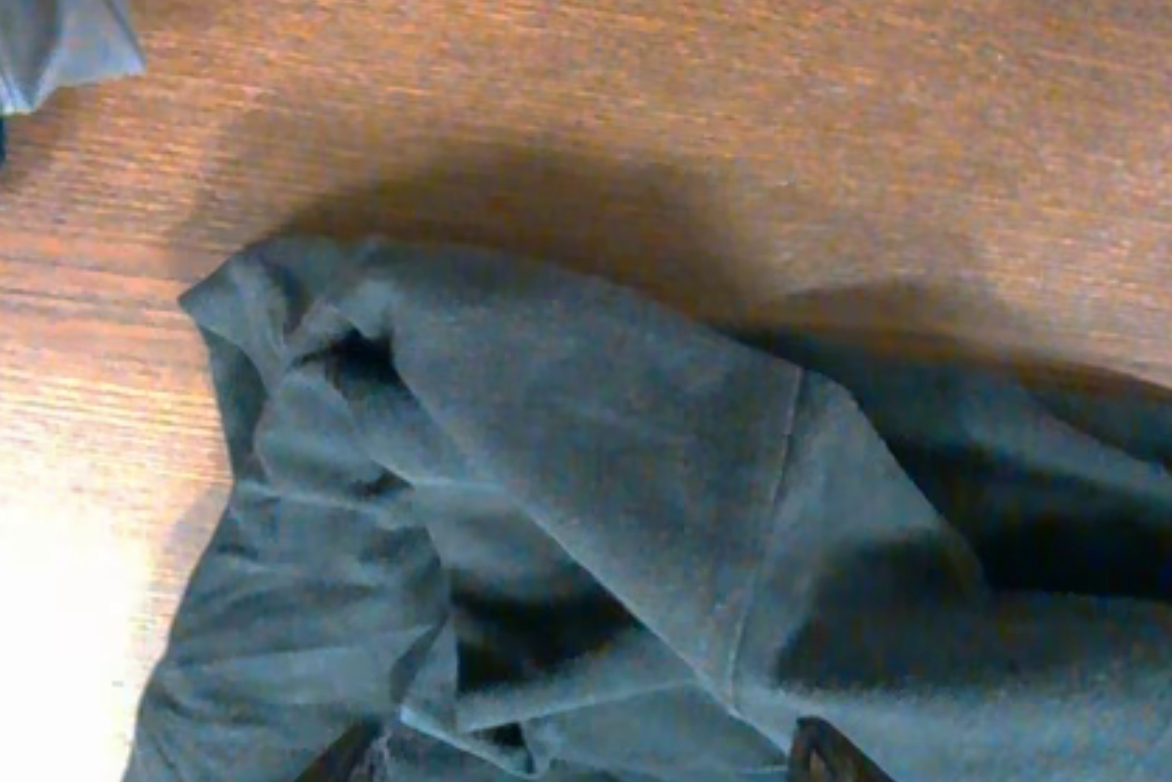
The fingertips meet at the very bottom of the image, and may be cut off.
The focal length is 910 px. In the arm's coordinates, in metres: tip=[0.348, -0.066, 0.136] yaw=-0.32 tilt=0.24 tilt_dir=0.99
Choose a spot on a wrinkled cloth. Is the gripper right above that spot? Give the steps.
Wrinkled cloth: pixel (615, 533)
Where the gripper would land: (566, 517)
Error right in the picture ≈ 0.009 m
Error up in the picture ≈ -0.003 m
Picture right, in the arm's axes = (cos(yaw), sin(yaw)) = (cos(-0.32), sin(-0.32)) = (0.949, -0.315)
Picture up, in the arm's axes = (-sin(yaw), cos(yaw)) = (0.315, 0.949)
Move = error right · picture right + error up · picture up = 0.009 · (0.949, -0.315) + (-0.003) · (0.315, 0.949) = (0.008, -0.006) m
New position = tip + move = (0.348, -0.066) + (0.008, -0.006) = (0.356, -0.072) m
Distance to move = √(0.008² + (-0.006)²) = 0.010 m
Lined up (within 0.02 m)? 0.010 < 0.02, so yes
